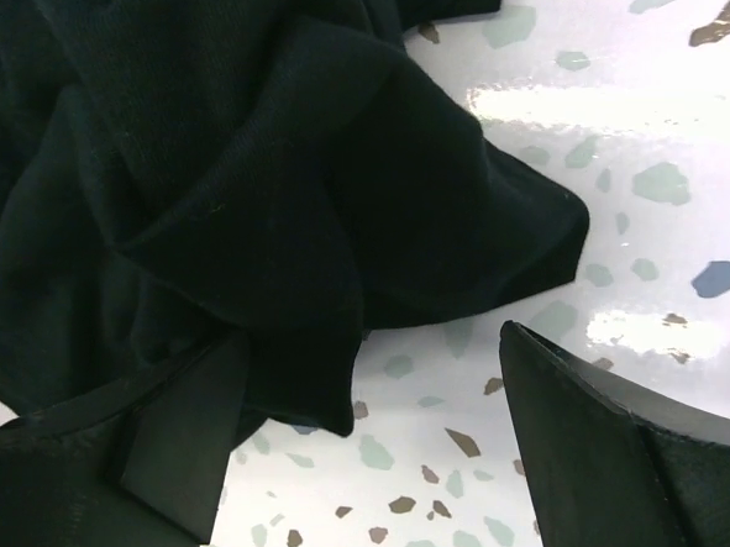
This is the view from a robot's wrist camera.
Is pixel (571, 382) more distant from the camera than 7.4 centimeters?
Yes.

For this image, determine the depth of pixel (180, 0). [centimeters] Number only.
11.1

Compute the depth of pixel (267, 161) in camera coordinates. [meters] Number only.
0.122

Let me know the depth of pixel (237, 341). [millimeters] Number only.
139

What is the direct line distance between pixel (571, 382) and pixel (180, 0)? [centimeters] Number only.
11.9

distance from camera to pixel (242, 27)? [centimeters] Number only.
11.6

